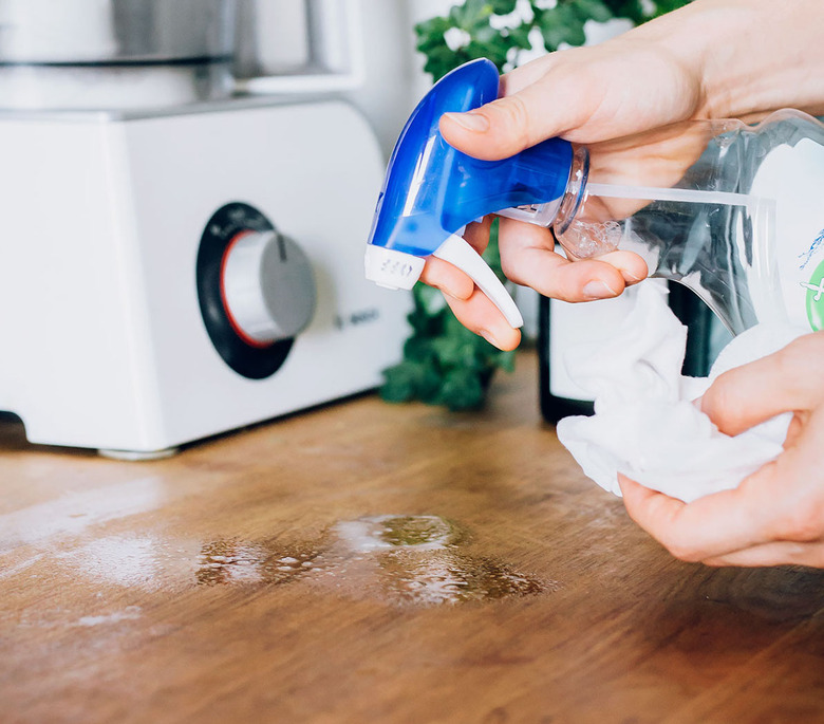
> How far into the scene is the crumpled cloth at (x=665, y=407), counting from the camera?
~449 millimetres
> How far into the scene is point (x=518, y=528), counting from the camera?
~538 millimetres
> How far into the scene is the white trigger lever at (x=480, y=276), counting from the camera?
~519 millimetres
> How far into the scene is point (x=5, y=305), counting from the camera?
~640 millimetres
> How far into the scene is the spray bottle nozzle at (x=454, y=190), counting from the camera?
~495 millimetres
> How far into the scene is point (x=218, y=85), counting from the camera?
~709 millimetres
